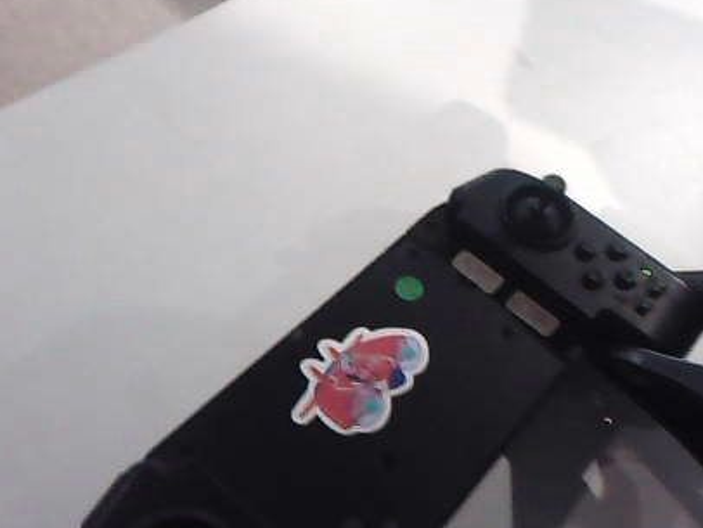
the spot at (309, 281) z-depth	12.4 inches
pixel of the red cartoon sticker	(361, 379)
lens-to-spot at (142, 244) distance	12.1 inches
